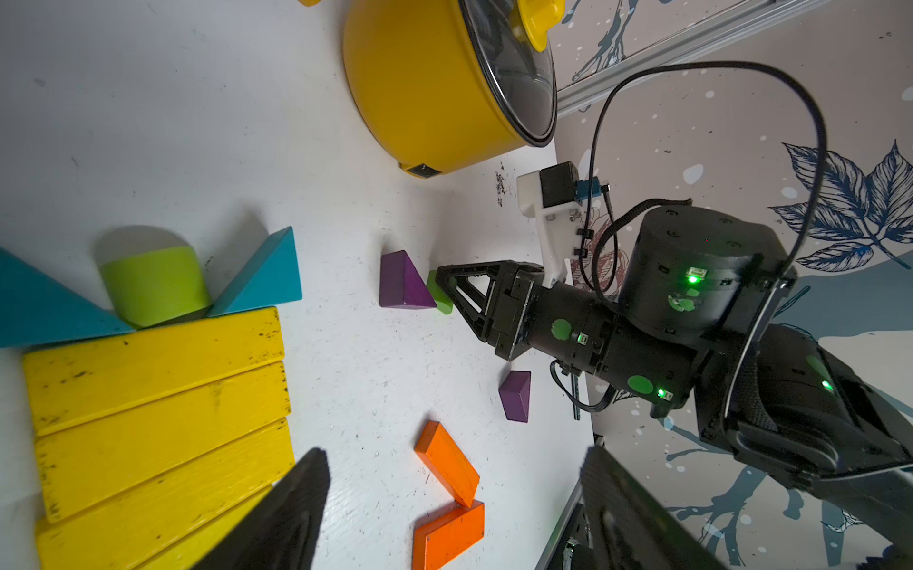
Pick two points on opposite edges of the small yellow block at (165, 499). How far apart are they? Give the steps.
Physical size: about 2.9 cm
Endpoints: (156, 476), (182, 537)
Apparent size = sqrt((182 - 156)^2 + (537 - 476)^2) = 66 px
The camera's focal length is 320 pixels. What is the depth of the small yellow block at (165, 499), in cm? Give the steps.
Distance = focal length * physical size / apparent size = 320 * 2.9 / 66 = 14.1 cm
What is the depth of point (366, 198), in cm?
26.7
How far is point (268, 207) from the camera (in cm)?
20.4
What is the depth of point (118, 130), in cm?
15.2
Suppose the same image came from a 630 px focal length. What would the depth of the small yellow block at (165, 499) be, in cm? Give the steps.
Distance = focal length * physical size / apparent size = 630 * 2.9 / 66 = 27.7 cm
